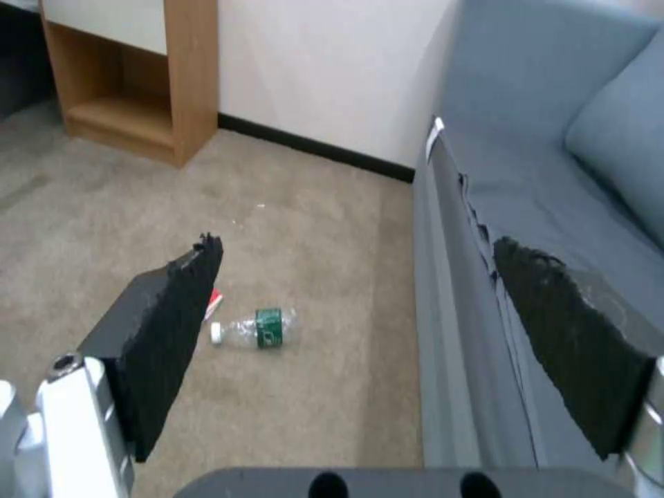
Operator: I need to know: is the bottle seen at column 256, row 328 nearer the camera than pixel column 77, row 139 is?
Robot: Yes
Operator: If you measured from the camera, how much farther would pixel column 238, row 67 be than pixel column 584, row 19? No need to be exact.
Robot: About 36 cm
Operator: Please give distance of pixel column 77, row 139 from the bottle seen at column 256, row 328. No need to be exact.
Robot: About 93 cm
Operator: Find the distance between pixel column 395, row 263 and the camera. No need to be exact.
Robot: About 102 cm
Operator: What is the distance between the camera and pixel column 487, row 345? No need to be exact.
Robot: About 42 cm
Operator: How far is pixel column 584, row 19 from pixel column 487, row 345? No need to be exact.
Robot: About 91 cm
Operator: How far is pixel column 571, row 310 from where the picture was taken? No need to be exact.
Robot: About 9 cm
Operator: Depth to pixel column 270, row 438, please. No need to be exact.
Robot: About 62 cm
